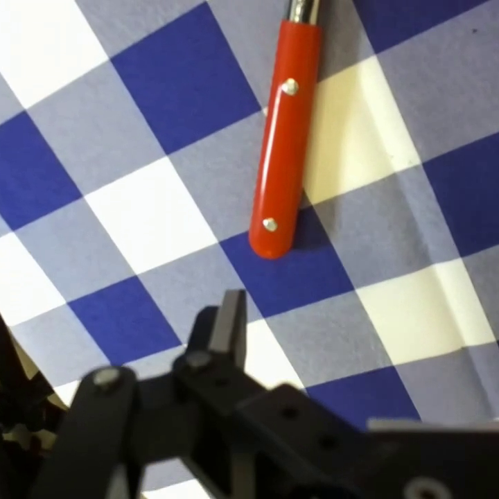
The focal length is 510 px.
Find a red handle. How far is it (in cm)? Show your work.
Position in the image: (295, 73)
Endpoints: (263, 137), (306, 143)
Size in the image = sqrt((306 - 263)^2 + (143 - 137)^2) = 43 px
Actual size: about 1.6 cm
Distance = focal length * actual size / size in the image = 510 * 1.6 / 43 = 19.0 cm
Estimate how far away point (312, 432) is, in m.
0.087
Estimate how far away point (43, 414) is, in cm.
118.9
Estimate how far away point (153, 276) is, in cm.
23.4
